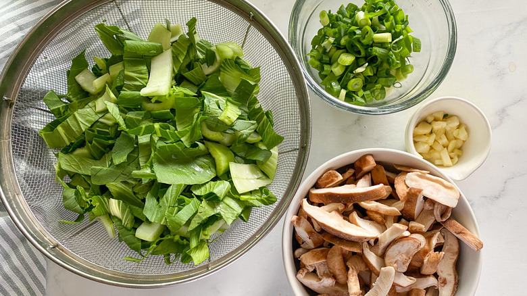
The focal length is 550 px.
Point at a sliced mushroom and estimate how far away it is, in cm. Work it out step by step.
Location: (346, 194)
Edges: (309, 196), (386, 192)
Size in the image = sqrt((386 - 309)^2 + (196 - 192)^2) = 77 px
Physical size ≈ 5.6 cm
Depth = focal length * physical size / size in the image = 550 * 5.6 / 77 = 40.0 cm
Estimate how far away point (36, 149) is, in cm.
44.2
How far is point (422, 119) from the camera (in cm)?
45.9
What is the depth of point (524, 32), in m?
0.491
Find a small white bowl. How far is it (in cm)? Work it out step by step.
Location: (473, 141)
Edges: (426, 103), (484, 160)
Size in the image = sqrt((484 - 426)^2 + (160 - 103)^2) = 81 px
Physical size ≈ 6.7 cm
Depth = focal length * physical size / size in the image = 550 * 6.7 / 81 = 45.5 cm
